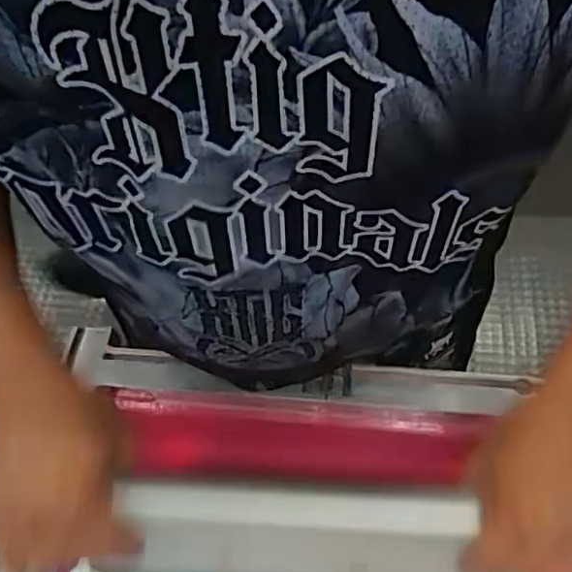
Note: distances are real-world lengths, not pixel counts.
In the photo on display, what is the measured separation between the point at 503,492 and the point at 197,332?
208 mm

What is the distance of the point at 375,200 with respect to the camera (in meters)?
0.278

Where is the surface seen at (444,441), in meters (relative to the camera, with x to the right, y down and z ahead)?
(0.152, 0.149, 0.565)

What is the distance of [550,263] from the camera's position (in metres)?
0.769

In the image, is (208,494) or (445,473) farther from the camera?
(445,473)

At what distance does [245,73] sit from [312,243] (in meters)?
0.098

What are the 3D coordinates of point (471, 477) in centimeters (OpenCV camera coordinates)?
(11.3, 11.7, 35.6)

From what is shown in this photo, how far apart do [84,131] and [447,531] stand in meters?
0.342

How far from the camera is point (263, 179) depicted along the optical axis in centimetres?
27.5

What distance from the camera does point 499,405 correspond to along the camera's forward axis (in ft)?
1.654

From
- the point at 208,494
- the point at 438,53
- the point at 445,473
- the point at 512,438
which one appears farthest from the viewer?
the point at 445,473

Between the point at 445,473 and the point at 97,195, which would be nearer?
the point at 97,195

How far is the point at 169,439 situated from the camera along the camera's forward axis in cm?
54.8

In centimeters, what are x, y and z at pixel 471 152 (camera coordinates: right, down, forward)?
(7.5, -5.2, 25.0)

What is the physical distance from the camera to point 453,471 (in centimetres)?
55.0

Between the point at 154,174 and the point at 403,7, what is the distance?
11.8cm

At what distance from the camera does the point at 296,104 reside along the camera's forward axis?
0.240 m

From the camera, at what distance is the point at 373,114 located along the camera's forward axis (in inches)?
9.24

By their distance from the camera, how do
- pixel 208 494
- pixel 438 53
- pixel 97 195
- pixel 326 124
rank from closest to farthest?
1. pixel 438 53
2. pixel 326 124
3. pixel 97 195
4. pixel 208 494

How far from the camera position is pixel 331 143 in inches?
10.06

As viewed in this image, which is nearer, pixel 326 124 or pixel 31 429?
pixel 326 124

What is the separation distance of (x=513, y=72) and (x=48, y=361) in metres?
0.304

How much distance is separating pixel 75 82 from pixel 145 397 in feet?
1.165
